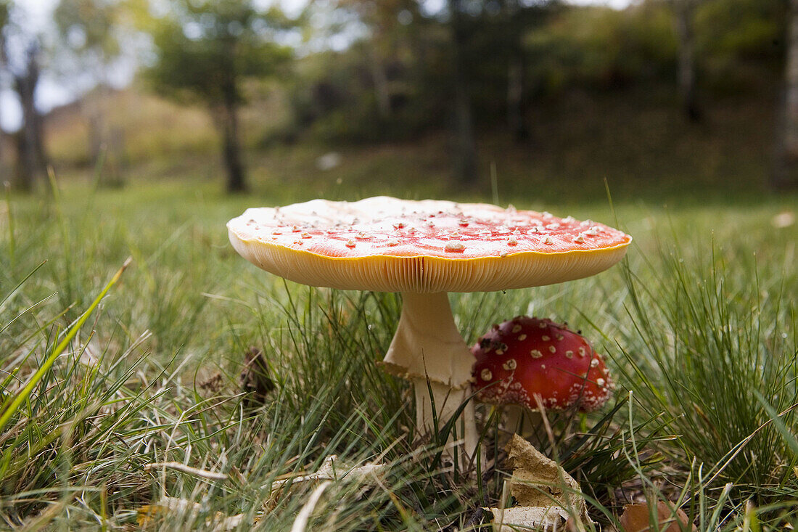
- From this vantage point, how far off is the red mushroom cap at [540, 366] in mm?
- 268 millimeters
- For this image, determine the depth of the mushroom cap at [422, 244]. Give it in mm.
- 224 millimeters
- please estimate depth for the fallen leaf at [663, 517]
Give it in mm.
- 218 millimeters
